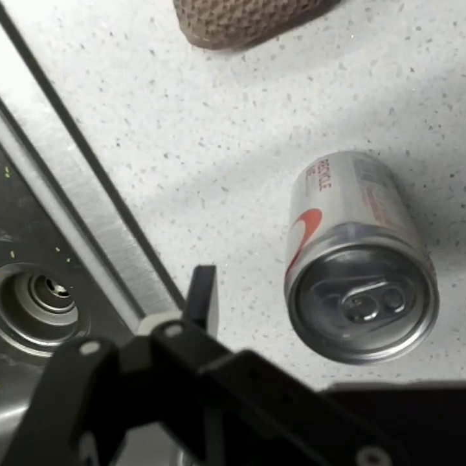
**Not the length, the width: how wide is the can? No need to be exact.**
5 cm

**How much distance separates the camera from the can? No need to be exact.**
17 cm

